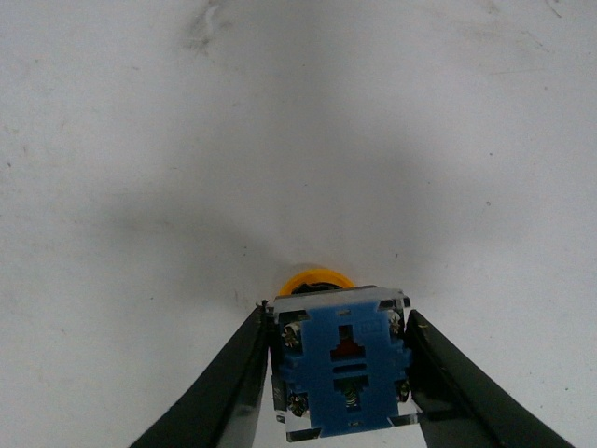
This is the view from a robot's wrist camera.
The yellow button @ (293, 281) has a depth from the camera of 15.9cm.
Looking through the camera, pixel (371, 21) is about 16.9cm away.
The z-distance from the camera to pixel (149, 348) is 15.6cm.
